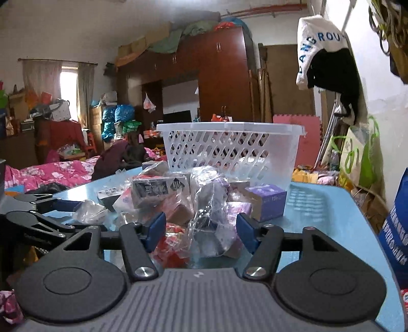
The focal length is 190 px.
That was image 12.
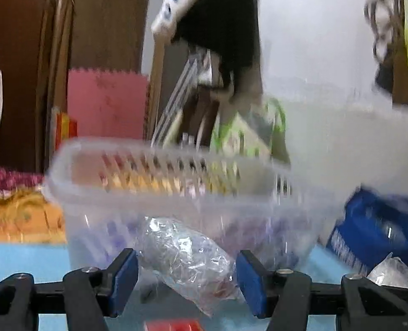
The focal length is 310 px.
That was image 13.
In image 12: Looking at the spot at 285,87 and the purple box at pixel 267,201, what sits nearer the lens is the purple box at pixel 267,201.
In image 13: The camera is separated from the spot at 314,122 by 3.4 feet.
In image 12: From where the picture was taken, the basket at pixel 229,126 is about 0.9 feet away.
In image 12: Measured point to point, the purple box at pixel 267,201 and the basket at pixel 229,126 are 0.4 feet apart.
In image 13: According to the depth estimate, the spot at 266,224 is 0.9 feet from the camera.
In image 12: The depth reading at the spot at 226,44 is 7.3 feet.
